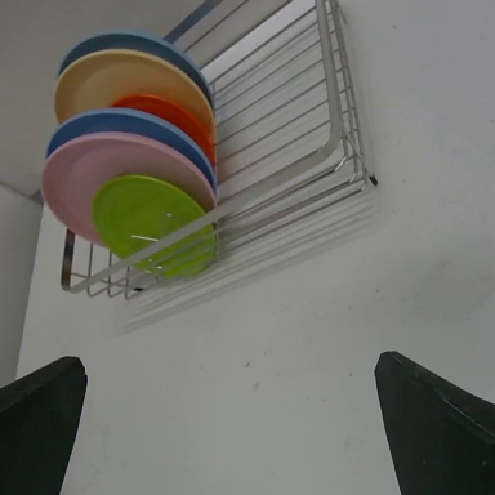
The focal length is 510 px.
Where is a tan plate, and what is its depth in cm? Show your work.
Location: (108, 75)
Edge pixels: (57, 82), (204, 95)
Apparent size = sqrt((204 - 57)^2 + (95 - 82)^2) = 148 px
Actual size ≈ 17.0 cm
Depth = focal length * actual size / apparent size = 510 * 17.0 / 148 = 58.6 cm
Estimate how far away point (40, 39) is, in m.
0.740
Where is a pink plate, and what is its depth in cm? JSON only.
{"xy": [88, 161], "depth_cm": 53.4}
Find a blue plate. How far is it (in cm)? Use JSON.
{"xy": [117, 39], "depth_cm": 54.3}
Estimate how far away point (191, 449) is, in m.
0.554
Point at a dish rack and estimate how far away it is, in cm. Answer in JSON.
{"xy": [268, 49], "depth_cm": 66.7}
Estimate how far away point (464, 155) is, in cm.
44.2
